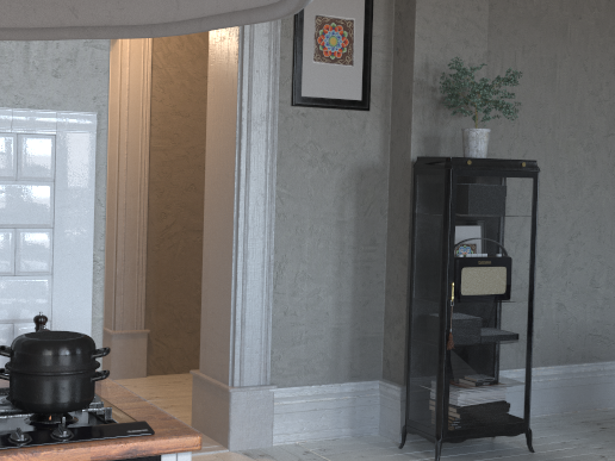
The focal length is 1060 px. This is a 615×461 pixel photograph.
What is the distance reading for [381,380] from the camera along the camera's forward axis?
5.55 metres

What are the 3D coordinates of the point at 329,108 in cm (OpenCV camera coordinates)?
(11, -62, 536)

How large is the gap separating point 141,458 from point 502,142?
13.8 ft

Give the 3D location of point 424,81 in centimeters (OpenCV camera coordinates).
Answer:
(60, -76, 539)

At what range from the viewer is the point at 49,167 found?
2.67m

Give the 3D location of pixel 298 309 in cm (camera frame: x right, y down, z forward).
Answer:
(-5, 40, 535)

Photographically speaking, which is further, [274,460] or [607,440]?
[607,440]

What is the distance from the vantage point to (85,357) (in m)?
2.11

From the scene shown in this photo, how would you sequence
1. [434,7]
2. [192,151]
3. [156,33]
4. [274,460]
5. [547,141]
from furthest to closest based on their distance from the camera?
[192,151] > [547,141] > [434,7] > [274,460] > [156,33]

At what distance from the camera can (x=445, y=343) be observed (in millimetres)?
5035

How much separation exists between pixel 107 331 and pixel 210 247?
1.67m

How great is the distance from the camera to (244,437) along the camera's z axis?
17.1ft

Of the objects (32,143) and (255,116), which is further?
(255,116)

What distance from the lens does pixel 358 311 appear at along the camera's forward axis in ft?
18.1

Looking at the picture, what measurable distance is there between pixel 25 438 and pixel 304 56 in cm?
355

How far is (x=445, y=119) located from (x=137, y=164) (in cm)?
223

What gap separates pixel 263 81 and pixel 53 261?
2625 millimetres

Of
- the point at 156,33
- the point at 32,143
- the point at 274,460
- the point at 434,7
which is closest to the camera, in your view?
the point at 156,33

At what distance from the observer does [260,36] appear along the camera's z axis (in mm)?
5123

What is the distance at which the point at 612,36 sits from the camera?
20.5 feet

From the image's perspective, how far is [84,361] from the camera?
2.11 meters

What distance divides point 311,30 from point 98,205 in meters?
2.73

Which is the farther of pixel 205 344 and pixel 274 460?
pixel 205 344
